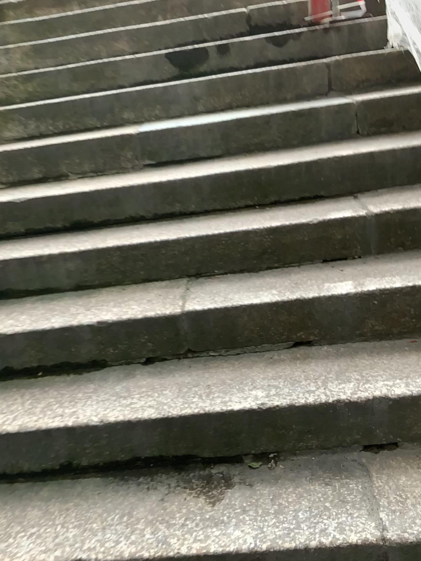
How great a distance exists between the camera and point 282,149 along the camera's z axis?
2523 mm

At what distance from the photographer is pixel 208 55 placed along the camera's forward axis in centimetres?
329

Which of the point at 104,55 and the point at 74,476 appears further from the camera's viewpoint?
the point at 104,55

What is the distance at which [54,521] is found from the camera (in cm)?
150

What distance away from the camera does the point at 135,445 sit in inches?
63.8

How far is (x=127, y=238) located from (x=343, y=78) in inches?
57.8

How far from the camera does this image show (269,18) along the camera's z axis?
340 centimetres

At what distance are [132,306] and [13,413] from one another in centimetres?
54

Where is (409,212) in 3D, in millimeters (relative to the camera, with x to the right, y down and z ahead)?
(743, -253, 2021)

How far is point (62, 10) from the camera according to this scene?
4.03m

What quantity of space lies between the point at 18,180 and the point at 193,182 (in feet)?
3.11

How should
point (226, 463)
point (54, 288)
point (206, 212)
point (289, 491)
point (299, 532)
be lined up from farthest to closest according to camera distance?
point (206, 212), point (54, 288), point (226, 463), point (289, 491), point (299, 532)

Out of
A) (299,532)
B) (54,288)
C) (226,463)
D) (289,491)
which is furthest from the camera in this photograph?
(54,288)

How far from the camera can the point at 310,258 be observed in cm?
207

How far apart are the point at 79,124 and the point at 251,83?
3.14ft

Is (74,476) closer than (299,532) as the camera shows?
No

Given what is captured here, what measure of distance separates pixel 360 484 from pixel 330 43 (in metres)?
2.56

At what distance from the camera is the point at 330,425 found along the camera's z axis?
5.14ft

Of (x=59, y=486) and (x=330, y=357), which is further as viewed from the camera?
(x=330, y=357)

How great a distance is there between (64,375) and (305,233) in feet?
3.37

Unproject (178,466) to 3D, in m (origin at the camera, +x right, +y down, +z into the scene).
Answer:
(-0.10, 0.57, 1.64)

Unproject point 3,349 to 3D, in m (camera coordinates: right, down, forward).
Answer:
(-0.73, 0.25, 1.91)

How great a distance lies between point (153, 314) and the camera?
1.88 meters
